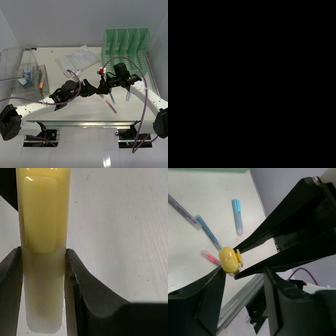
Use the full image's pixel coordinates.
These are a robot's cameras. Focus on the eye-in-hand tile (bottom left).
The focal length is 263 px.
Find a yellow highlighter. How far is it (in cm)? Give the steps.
Pixel: (42, 215)
Edge pixels: (22, 244), (66, 242)
Size in the image = √((66 − 22)² + (244 − 242)²) = 44 px
True size ≈ 2.1 cm
Depth = focal length × true size ÷ size in the image = 263 × 2.1 ÷ 44 = 12.6 cm
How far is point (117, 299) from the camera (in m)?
0.079
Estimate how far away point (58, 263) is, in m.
0.134
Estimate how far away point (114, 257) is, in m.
0.298
